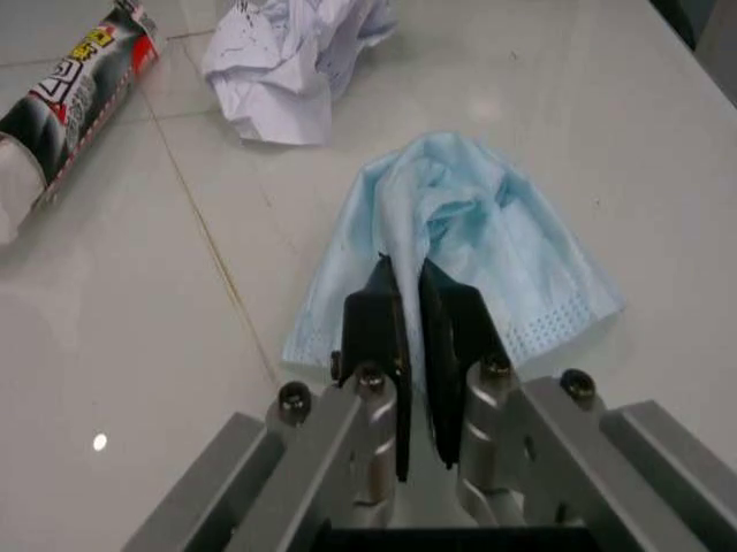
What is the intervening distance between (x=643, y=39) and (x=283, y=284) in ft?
0.919

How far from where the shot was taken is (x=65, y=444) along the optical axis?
115 mm

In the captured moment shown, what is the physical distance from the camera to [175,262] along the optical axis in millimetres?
159

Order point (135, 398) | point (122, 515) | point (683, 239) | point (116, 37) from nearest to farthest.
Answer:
1. point (122, 515)
2. point (135, 398)
3. point (683, 239)
4. point (116, 37)

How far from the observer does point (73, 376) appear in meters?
0.129

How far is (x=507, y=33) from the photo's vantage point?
278mm

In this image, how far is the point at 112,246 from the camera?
0.167m

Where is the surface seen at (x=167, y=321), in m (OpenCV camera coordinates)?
(-0.075, 0.012, 0.141)

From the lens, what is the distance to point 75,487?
0.107m

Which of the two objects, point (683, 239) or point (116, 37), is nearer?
point (683, 239)

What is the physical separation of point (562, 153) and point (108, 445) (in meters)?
0.210

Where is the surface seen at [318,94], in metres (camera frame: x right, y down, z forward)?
(-0.025, -0.074, 0.197)

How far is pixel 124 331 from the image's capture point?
0.139 meters

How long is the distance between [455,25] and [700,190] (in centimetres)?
19.3

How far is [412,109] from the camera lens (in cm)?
22.0

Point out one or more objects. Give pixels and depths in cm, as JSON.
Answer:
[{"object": "pale-blue tissue", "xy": [484, 229], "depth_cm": 13.7}]

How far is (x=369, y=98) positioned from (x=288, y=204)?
0.089m

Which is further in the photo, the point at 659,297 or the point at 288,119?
the point at 288,119
